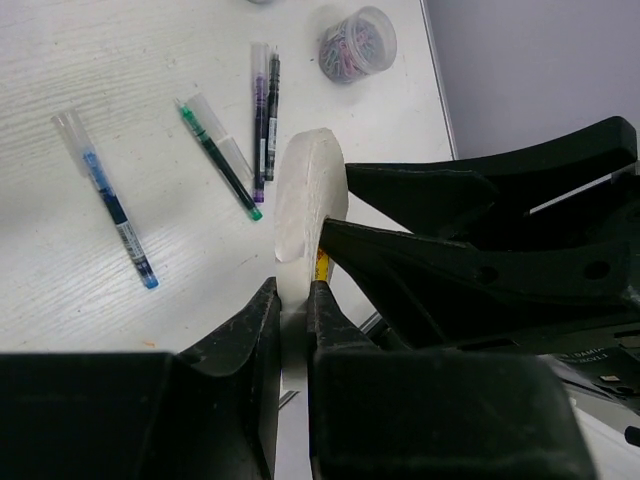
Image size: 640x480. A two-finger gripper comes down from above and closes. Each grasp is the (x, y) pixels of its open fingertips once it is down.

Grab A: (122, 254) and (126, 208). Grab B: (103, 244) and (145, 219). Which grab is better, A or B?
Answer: B

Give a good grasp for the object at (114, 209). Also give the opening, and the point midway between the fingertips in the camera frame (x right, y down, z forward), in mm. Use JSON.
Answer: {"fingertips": [[100, 233], [141, 216]], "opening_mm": 32, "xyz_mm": [-146, -15, 299]}

